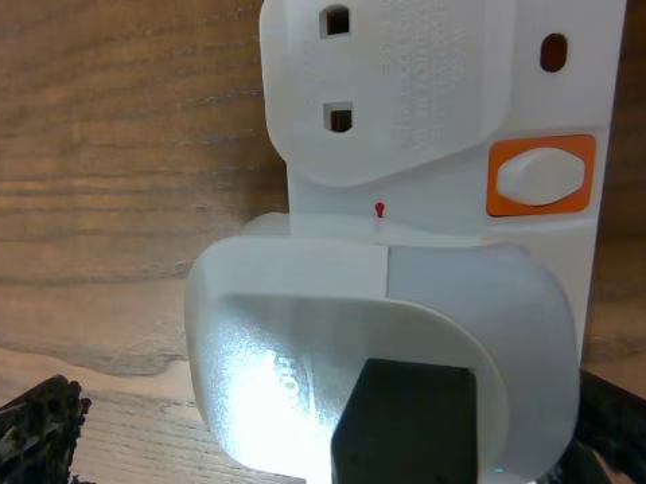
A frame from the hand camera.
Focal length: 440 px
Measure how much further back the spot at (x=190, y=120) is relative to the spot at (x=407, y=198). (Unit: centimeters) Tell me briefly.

Something like 3.4 centimeters.

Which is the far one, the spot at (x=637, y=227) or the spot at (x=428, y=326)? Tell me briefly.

It's the spot at (x=637, y=227).

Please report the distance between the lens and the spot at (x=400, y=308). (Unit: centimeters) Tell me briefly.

6.7 centimeters.

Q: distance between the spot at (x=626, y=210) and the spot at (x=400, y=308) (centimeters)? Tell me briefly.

It's about 7.7 centimeters.

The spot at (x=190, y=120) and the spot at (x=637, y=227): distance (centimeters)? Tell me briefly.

My estimate is 12.0 centimeters.

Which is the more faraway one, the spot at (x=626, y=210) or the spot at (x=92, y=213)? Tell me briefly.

The spot at (x=92, y=213), by depth.

